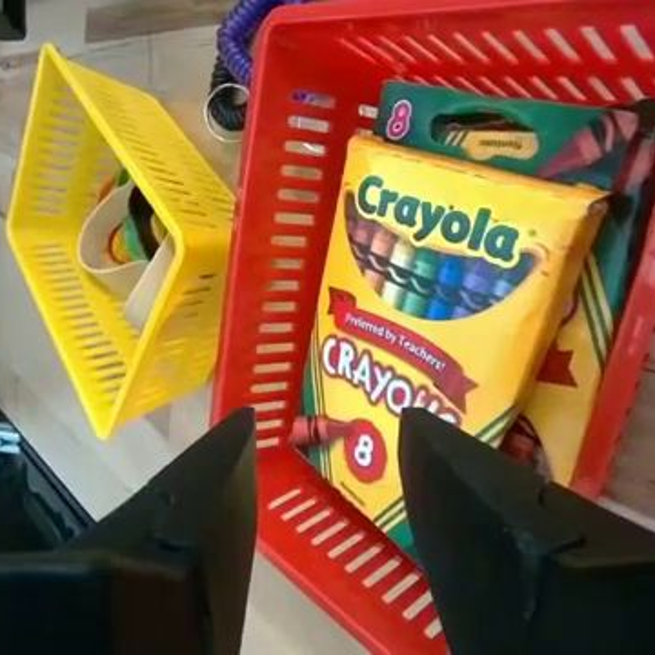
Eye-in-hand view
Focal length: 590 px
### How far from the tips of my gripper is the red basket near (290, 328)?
8.8 cm.

